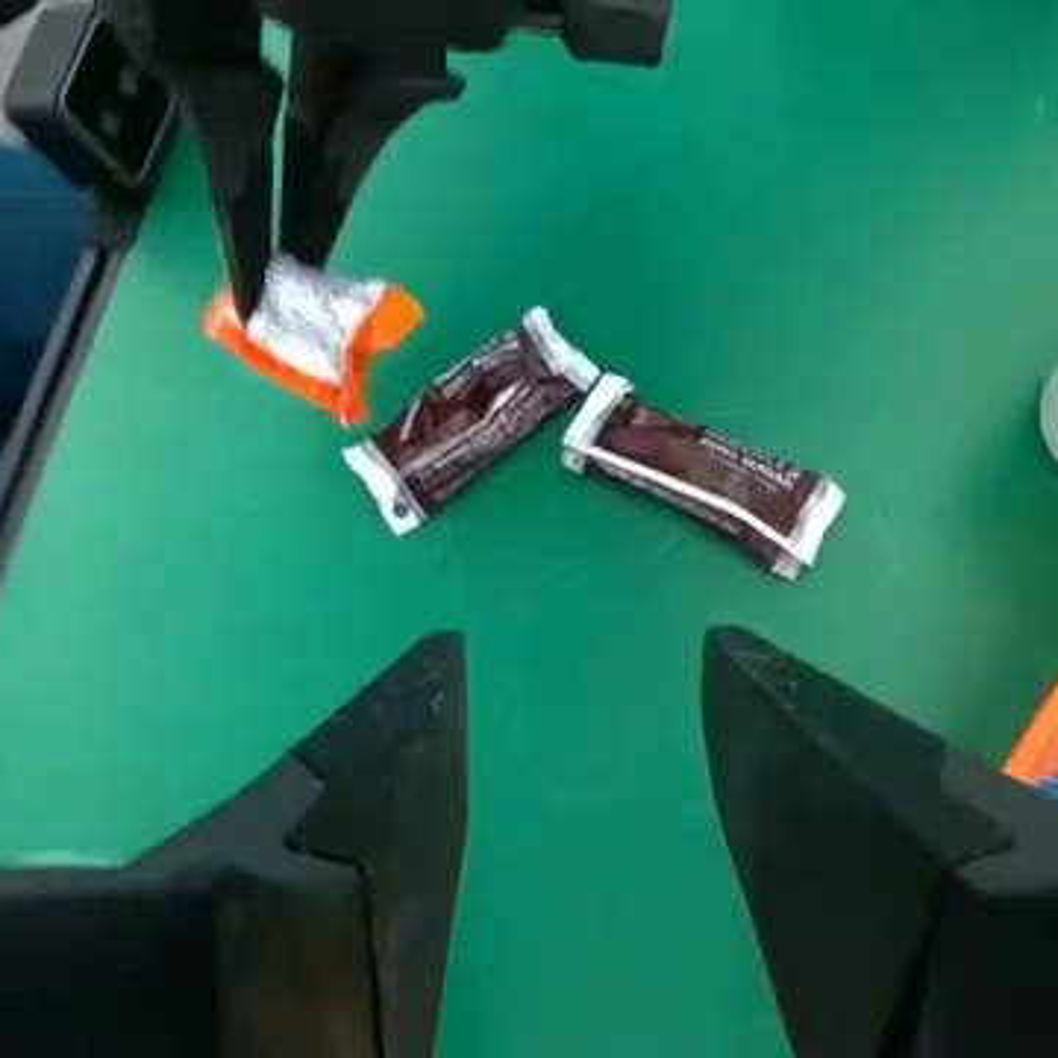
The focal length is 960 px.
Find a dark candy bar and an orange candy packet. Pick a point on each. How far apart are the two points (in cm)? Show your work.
Dark candy bar: at (765, 501), depth ≈ 25.8 cm
Orange candy packet: at (327, 321), depth ≈ 24.0 cm
Difference across the image ≈ 12.3 cm
Depth difference = 25.8 - 24.0 = 1.8 cm
Distance = √(difference across the image² + depth difference²) = √(12.3² + 1.8²) = 12.4 cm
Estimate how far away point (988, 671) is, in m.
0.245
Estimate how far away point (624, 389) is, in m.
0.281
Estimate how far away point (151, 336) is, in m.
0.339
